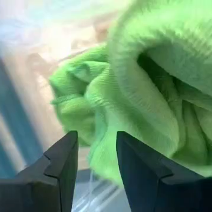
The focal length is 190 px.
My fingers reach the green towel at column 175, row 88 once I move 2 inches right, 1 inch up and 1 inch forward.
